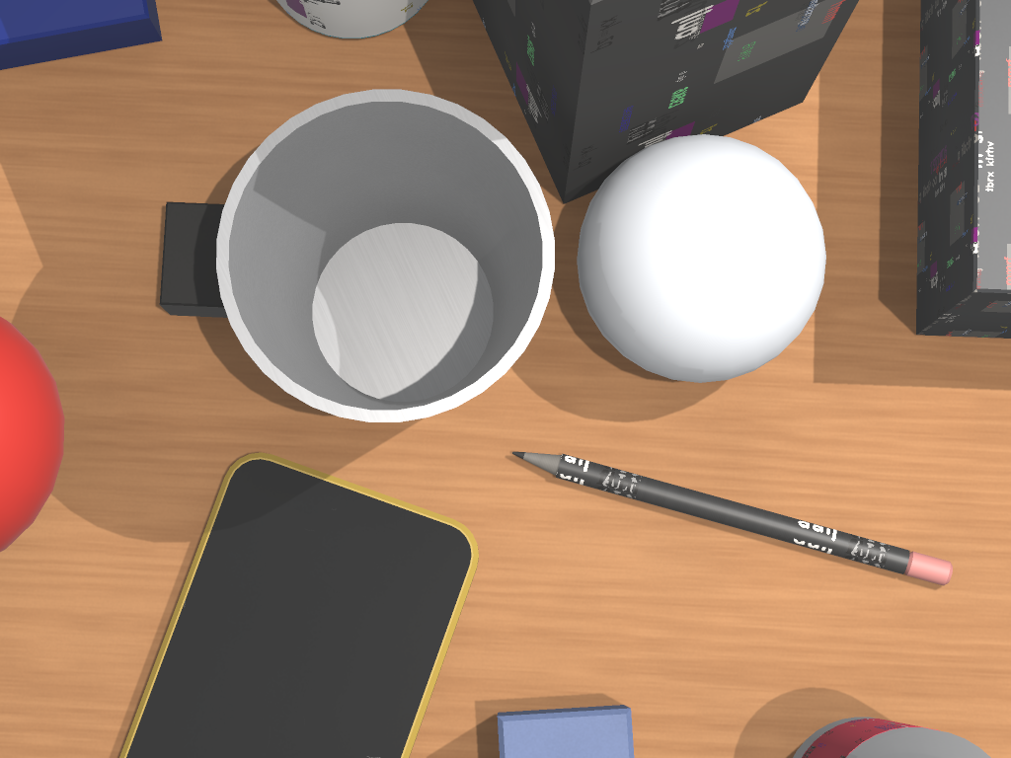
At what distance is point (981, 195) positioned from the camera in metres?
0.53

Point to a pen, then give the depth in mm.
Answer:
(742, 516), 584 mm

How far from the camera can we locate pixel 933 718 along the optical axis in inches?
23.01

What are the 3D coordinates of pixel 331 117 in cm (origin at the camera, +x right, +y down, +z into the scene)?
(-4.3, -6.4, 51.5)

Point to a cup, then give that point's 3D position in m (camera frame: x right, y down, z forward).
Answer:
[385, 256], at (-0.034, -0.035, 0.597)

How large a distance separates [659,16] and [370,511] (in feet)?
0.63

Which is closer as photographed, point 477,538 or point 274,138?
point 274,138

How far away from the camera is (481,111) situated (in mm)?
606

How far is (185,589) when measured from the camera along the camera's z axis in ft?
1.91

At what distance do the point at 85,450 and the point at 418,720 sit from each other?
12.1cm

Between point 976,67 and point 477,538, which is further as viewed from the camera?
point 477,538

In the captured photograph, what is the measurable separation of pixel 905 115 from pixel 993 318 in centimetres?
7.5

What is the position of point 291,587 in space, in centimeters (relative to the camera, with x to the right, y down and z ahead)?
(-5.9, 5.8, 58.1)

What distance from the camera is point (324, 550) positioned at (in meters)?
0.58

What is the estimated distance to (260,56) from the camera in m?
0.61

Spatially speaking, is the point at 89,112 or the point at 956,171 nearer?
the point at 956,171

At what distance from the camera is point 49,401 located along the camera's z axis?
21.76 inches

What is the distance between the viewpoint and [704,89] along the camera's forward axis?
1.750ft

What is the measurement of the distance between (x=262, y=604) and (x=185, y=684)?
3.0 centimetres
